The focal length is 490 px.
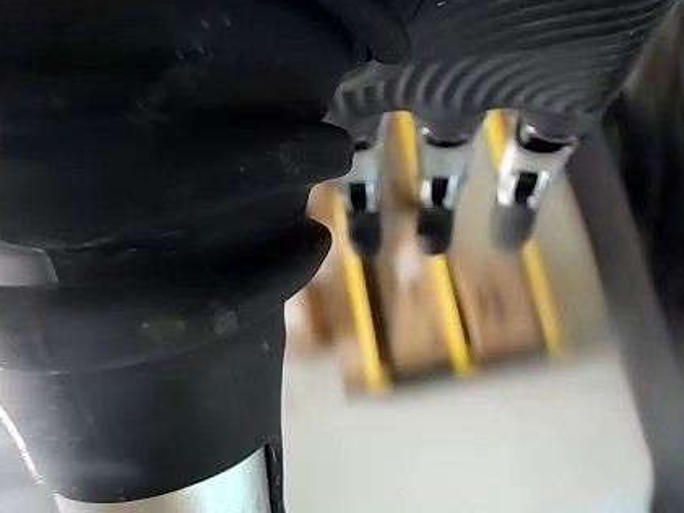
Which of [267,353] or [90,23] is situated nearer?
[90,23]

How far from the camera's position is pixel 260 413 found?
0.070m

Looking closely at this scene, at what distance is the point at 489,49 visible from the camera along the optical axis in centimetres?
7.1

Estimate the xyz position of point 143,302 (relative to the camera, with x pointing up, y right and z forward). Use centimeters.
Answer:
(-0.5, -2.2, 5.5)

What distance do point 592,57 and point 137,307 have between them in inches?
2.92

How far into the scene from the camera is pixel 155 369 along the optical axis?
5.9 cm

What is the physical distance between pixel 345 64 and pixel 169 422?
48 millimetres

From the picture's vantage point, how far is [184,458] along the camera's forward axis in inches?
2.52

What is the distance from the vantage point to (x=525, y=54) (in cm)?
7.3

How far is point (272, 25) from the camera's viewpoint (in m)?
0.050

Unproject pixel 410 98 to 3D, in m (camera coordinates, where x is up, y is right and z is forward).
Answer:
(0.027, 0.012, 0.086)

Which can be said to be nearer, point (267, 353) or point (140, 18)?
point (140, 18)

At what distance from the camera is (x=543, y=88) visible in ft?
0.275

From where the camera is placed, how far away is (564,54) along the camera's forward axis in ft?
0.244

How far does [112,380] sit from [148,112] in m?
0.031

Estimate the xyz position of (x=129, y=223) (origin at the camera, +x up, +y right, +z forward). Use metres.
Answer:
(0.003, -0.021, 0.050)

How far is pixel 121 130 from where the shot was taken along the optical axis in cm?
4.8

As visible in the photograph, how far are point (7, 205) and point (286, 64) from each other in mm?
30

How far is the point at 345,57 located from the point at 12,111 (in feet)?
0.107
